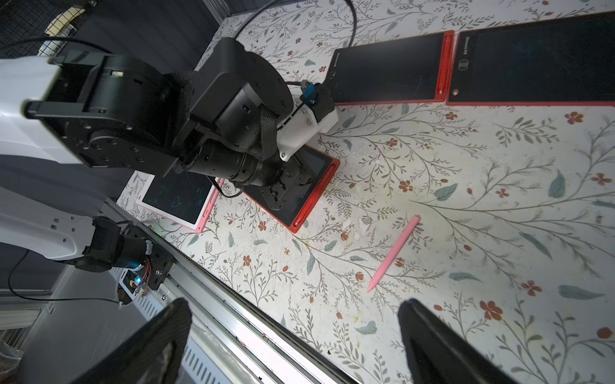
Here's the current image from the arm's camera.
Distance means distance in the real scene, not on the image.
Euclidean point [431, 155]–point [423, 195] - 6 centimeters
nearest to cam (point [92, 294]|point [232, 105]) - Point [232, 105]
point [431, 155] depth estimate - 32 centimeters
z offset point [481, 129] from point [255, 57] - 13 centimeters
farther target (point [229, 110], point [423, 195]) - Point [423, 195]
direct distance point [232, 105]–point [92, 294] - 65 centimeters
